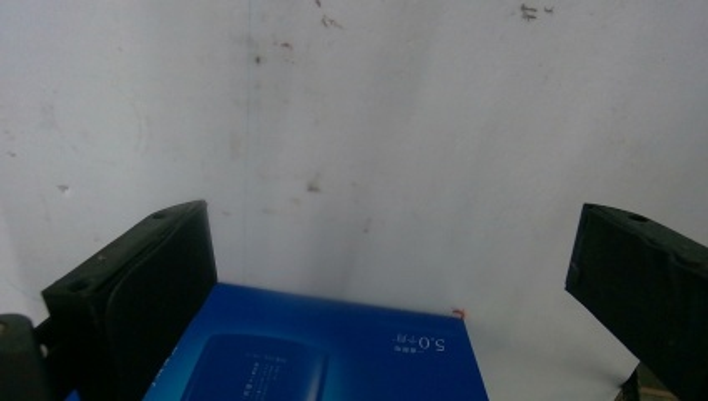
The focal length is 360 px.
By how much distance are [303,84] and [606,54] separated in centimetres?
15.5

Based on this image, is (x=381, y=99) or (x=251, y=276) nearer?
(x=381, y=99)

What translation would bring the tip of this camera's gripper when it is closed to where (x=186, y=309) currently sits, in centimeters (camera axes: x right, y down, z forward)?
(-4.7, 1.8, -3.3)

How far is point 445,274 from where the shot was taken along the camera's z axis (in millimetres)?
237

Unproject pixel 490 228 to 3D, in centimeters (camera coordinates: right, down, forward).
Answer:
(8.5, 1.7, 22.2)

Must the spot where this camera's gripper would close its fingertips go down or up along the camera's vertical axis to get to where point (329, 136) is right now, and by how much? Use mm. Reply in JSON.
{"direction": "up", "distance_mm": 42}

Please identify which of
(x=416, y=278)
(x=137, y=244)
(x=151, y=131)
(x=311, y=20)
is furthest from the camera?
(x=416, y=278)

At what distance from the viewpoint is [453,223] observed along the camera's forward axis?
0.222m

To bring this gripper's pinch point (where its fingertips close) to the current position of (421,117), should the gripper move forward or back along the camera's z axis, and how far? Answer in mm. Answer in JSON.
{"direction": "forward", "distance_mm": 84}

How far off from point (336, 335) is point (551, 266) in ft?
0.474

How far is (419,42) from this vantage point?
0.181 m

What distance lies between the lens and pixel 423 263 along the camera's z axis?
234 millimetres

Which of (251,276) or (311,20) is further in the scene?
(251,276)

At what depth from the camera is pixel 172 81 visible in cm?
19.2

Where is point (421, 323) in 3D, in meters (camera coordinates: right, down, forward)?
(0.046, 0.082, 0.239)

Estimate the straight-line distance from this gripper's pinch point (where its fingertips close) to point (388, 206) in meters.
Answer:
0.106

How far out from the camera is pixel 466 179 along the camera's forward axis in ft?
0.688

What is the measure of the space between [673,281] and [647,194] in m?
0.186

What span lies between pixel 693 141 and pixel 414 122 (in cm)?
15.4

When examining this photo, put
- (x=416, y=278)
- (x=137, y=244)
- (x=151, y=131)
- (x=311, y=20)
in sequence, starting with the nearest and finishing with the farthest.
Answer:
1. (x=137, y=244)
2. (x=311, y=20)
3. (x=151, y=131)
4. (x=416, y=278)

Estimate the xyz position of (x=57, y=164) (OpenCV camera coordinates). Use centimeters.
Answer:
(-17.6, -2.1, 21.4)

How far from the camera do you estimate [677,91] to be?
187 mm

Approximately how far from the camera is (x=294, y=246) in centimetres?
23.2

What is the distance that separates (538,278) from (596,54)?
0.448 ft

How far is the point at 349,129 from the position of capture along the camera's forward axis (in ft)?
0.656

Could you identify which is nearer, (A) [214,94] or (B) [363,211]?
(A) [214,94]

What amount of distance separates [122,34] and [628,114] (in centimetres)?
26.9
